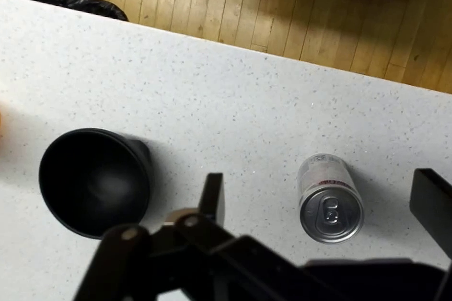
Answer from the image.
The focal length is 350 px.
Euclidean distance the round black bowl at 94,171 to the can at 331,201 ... 27.5 centimetres
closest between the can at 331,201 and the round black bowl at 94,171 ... the can
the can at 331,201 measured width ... 5.0 centimetres
